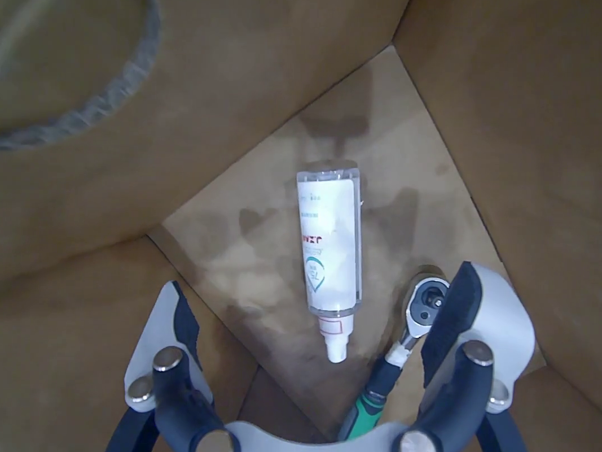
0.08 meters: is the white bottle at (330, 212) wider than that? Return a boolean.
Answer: false
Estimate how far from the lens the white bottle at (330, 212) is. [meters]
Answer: 0.17
